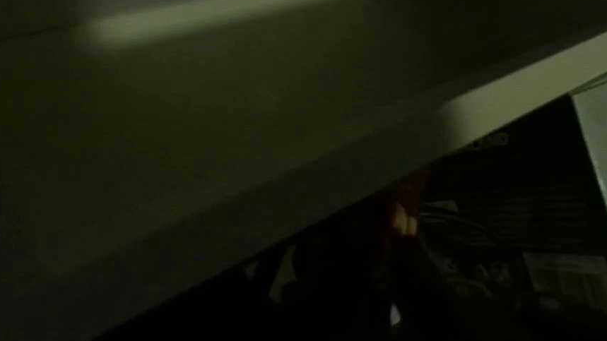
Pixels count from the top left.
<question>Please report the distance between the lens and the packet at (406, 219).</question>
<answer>16.5 centimetres</answer>
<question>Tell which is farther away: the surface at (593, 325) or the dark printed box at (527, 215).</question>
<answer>the dark printed box at (527, 215)</answer>
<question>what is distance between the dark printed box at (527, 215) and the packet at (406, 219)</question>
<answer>10.1 centimetres</answer>
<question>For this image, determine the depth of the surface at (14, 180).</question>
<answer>43.1 centimetres</answer>
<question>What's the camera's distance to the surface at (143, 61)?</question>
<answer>50.9 centimetres</answer>
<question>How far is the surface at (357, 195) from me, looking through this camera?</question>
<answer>12.0 centimetres</answer>
